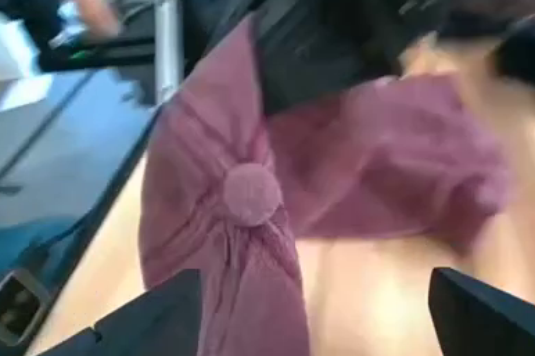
When painting this scene from back to front, would the maroon hat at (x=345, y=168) be painted before the top button at (x=252, y=193)?
A. no B. yes
B
If the arm must stay on the far side of the maroon hat from the top button at (x=252, y=193), which side of the maroon hat should it be on, right or left?
A. left B. right
B
If a sensor reports each object's distance from the lens in meters, which reading would be higher, the top button at (x=252, y=193) or the maroon hat?
A. the maroon hat B. the top button
A
If the top button at (x=252, y=193) were in the middle of the frame, which direction, right or left, would the camera turn to put the maroon hat there instead?
A. right B. left
A
